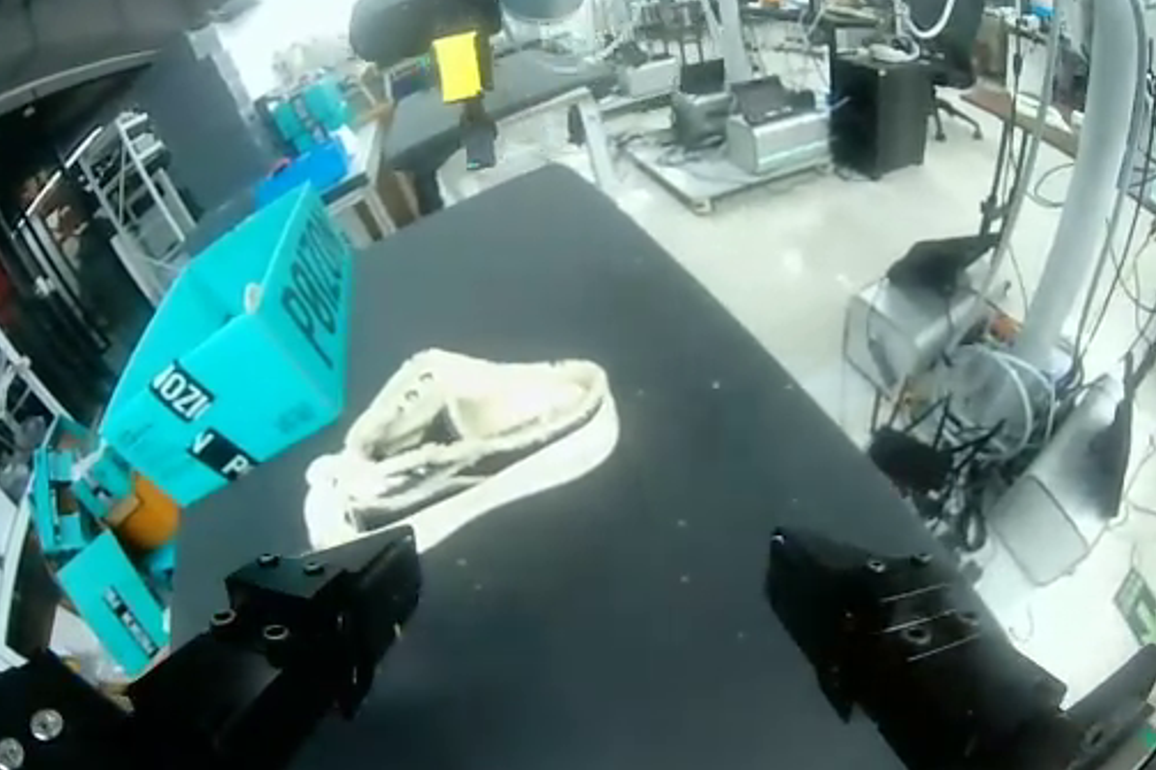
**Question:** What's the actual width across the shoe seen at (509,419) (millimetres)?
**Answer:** 122 mm.

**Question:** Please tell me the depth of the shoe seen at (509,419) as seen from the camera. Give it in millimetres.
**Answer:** 371 mm.

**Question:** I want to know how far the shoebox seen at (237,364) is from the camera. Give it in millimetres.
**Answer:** 372 mm.

